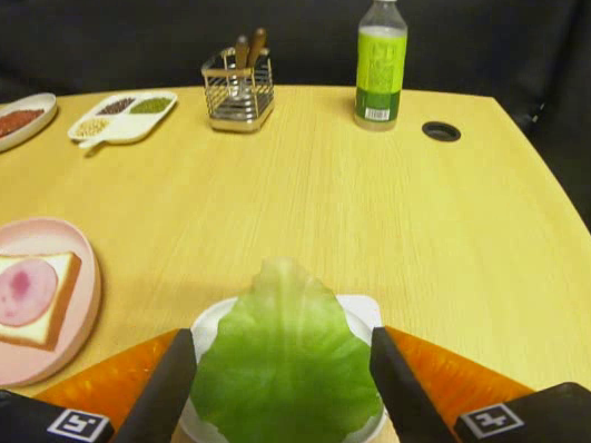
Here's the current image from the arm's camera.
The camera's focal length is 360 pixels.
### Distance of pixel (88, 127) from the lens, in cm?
50.5 centimetres.

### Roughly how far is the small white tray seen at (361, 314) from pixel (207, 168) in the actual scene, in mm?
272 millimetres.

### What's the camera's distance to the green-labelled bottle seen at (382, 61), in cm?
39.5 centimetres.

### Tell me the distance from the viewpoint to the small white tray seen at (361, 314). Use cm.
26.2 centimetres.

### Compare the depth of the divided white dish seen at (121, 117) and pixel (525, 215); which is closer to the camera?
Pixel (525, 215).

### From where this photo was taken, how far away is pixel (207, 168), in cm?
42.7 centimetres.

